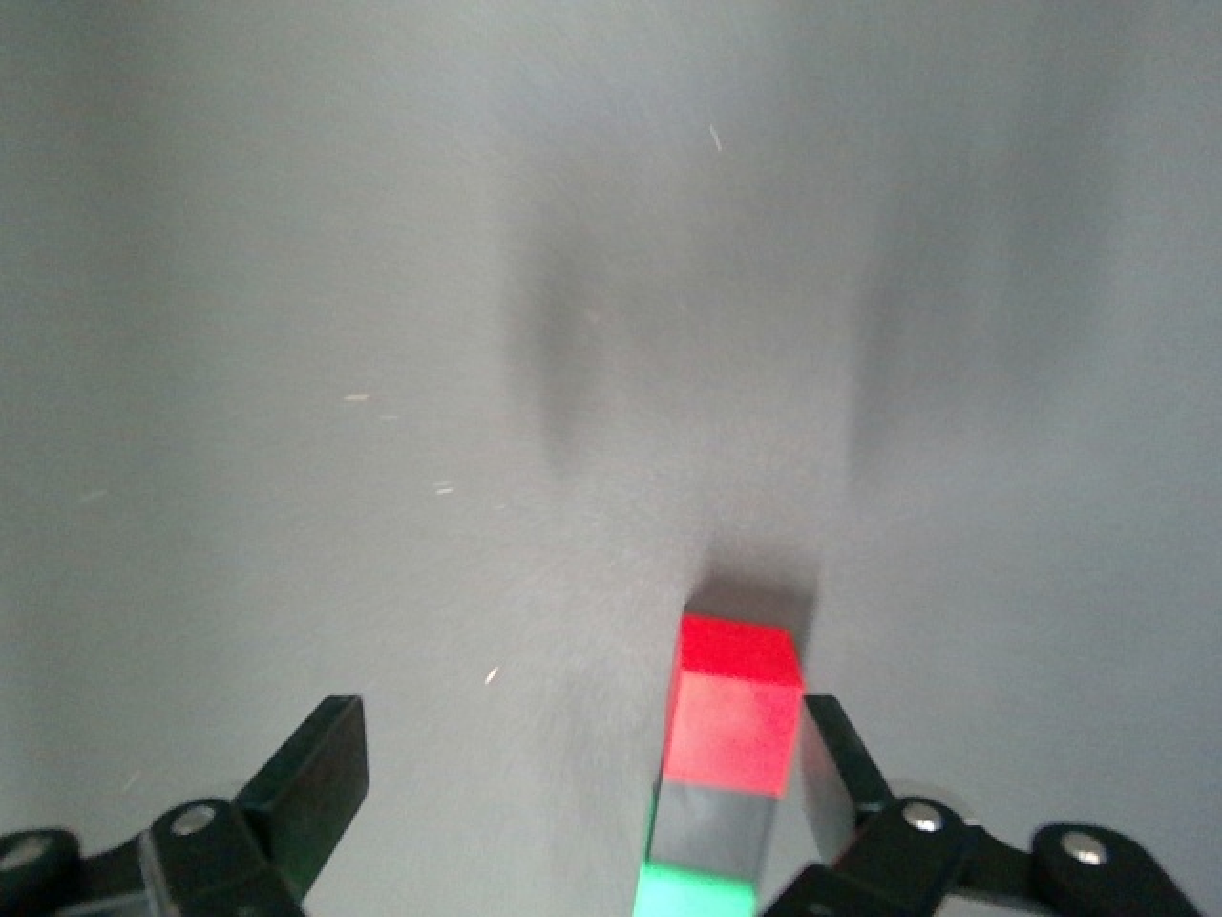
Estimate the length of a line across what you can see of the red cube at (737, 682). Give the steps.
True size ~ 4.8 cm
Edge pixels: (722, 787), (747, 623)
Size in pixels = sqrt((747 - 722)**2 + (787 - 623)**2) = 166 px
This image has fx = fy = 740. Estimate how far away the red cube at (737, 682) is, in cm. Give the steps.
Depth = focal length * true size / size in pixels = 740 * 4.8 / 166 = 21.4 cm
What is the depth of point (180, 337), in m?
0.235
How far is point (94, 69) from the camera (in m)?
0.220
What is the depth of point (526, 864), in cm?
26.1
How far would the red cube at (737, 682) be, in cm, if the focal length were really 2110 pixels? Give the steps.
Depth = focal length * true size / size in pixels = 2110 * 4.8 / 166 = 61.0 cm
